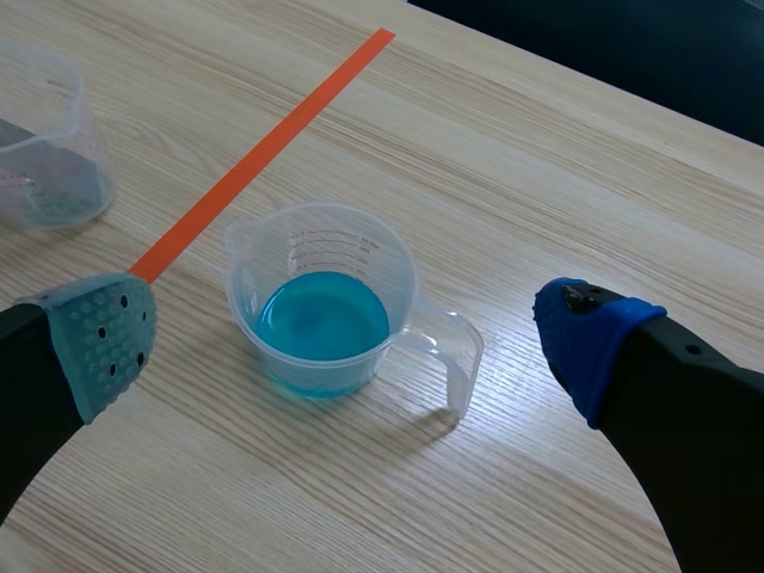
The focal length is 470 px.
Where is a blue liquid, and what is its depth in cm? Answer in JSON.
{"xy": [322, 315], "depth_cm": 29.7}
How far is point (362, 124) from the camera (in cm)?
41.5
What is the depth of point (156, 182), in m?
0.356
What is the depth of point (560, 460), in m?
0.286
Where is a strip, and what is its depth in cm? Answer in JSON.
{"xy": [219, 197], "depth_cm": 35.6}
